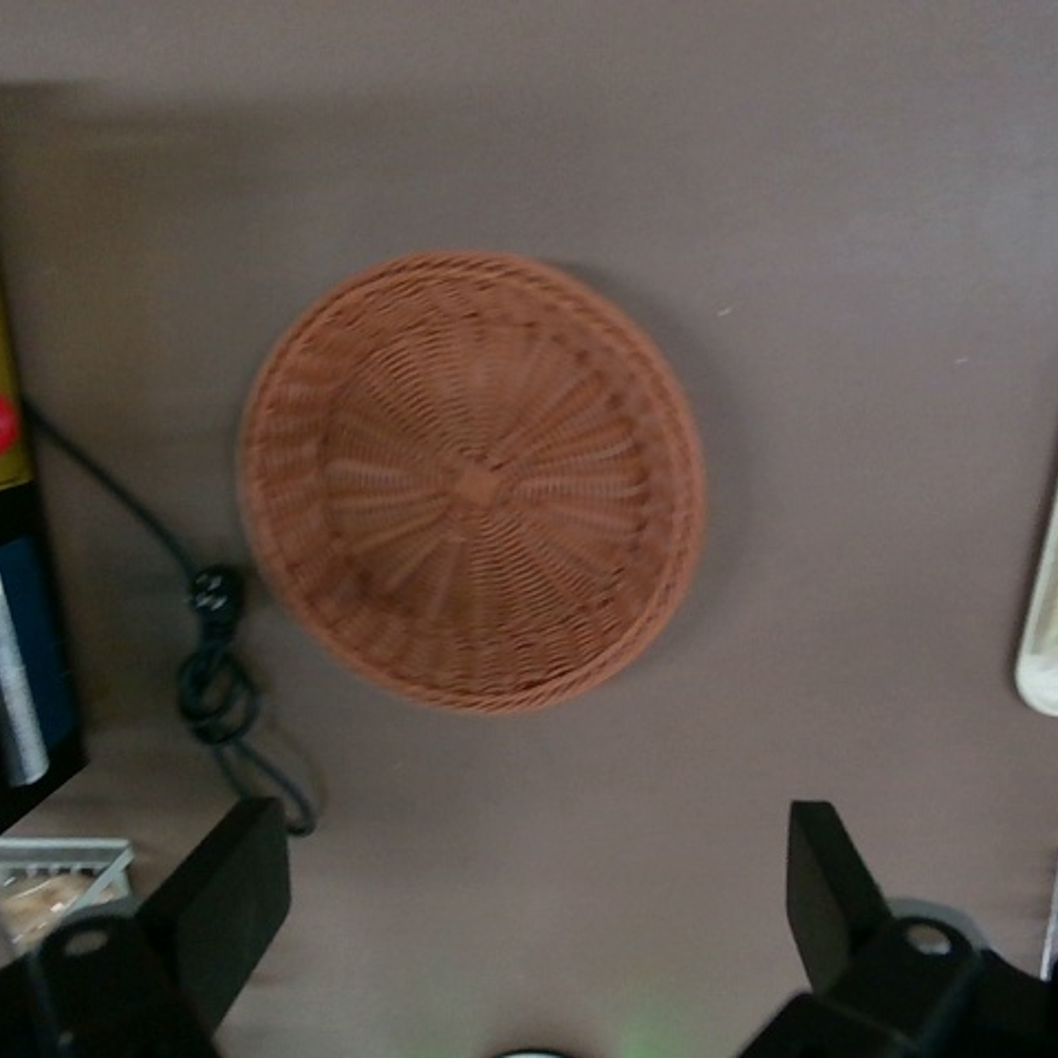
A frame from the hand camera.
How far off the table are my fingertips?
42.1 centimeters
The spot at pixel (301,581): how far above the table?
4.5 centimeters
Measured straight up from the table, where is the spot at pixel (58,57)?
0.0 centimeters
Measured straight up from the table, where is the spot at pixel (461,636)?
1.8 centimeters
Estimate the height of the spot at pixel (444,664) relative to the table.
3.3 centimeters
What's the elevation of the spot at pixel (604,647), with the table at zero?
4.9 centimeters
